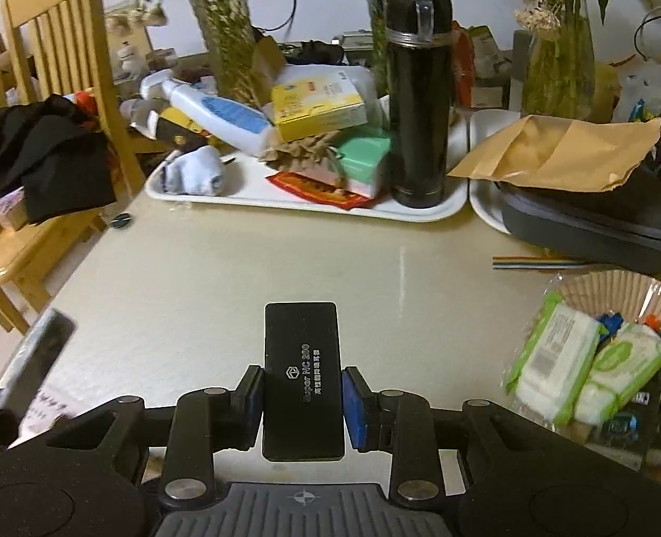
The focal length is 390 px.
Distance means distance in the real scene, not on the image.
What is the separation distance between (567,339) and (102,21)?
87.2 centimetres

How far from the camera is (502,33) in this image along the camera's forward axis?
78.9 cm

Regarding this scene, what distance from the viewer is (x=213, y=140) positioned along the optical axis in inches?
21.19

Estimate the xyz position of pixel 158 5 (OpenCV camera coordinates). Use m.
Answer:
(-0.157, -0.253, 0.290)

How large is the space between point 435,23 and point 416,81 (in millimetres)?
63

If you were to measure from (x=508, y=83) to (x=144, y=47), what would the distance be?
1072 mm

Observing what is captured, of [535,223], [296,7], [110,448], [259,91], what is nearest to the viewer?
[110,448]

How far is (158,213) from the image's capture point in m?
0.493

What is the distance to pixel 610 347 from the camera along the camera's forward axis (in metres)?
0.260

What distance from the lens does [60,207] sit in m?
0.589

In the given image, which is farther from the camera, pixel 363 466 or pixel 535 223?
pixel 535 223

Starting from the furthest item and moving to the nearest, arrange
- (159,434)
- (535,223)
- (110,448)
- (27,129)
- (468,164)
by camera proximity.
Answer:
(27,129)
(468,164)
(535,223)
(159,434)
(110,448)

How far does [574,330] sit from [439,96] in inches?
9.44

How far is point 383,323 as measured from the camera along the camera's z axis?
34.2 centimetres

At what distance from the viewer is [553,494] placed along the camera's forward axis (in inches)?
1.96

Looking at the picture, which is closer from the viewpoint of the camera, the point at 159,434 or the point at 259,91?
the point at 159,434

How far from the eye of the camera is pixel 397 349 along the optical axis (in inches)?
12.72

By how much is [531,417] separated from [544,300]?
10.6 centimetres

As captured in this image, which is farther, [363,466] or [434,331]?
[434,331]

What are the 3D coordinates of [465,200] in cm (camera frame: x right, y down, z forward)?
(14.9, -7.5, 41.5)

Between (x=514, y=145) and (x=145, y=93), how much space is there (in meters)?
0.492

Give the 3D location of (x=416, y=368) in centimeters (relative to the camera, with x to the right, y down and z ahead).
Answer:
(7.0, 8.0, 30.9)

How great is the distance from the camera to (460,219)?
42.2cm
